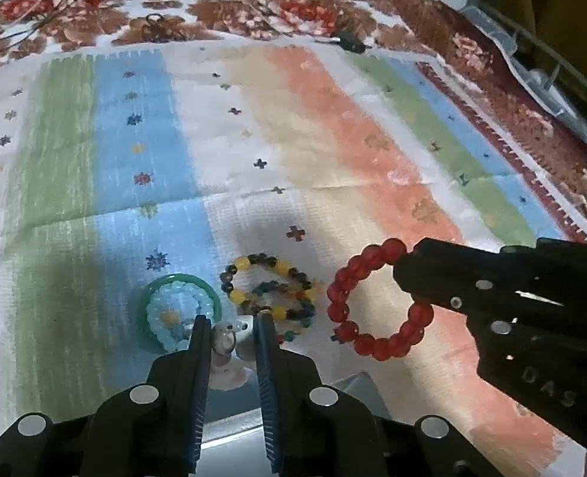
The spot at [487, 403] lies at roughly 309 mm from the camera.
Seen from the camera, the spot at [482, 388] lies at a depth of 319 mm.
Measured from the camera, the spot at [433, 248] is 160 mm away.
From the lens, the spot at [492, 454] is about 273 mm away.
